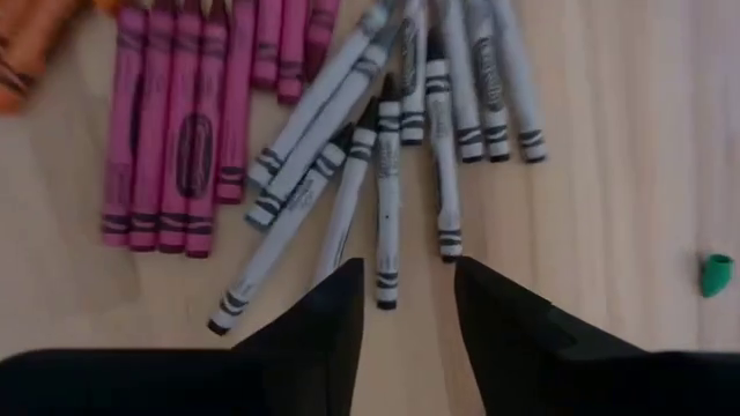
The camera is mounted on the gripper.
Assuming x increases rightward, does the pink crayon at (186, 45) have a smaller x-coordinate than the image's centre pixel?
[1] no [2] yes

2

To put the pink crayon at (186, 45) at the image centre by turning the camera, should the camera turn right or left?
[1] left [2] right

1

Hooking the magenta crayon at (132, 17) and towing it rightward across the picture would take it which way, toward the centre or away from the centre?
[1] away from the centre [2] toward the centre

2

